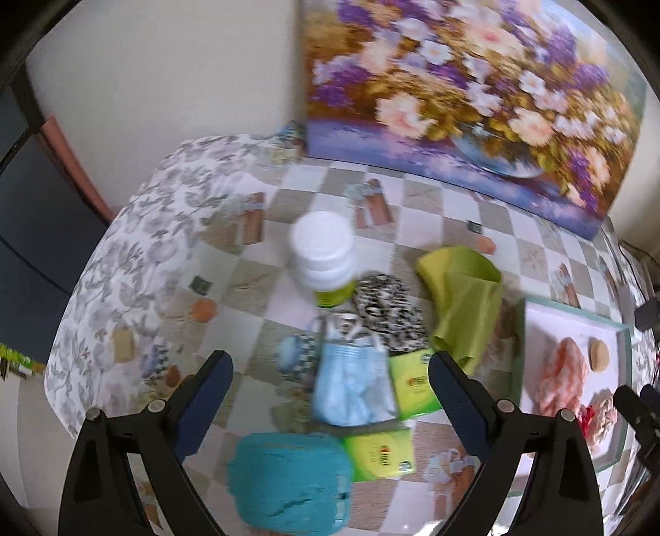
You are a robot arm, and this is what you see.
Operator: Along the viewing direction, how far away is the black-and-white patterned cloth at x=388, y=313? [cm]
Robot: Around 23.4 centimeters.
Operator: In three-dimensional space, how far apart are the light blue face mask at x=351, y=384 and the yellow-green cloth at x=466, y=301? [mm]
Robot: It comes to 135 millimeters.
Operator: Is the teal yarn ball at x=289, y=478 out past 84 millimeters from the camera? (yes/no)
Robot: yes
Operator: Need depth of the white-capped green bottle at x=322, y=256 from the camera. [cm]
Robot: Its depth is about 18.8 centimeters.
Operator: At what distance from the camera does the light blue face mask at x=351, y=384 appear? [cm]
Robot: About 22.0 centimeters from the camera.
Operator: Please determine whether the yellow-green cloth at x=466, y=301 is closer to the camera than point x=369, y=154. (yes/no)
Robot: yes
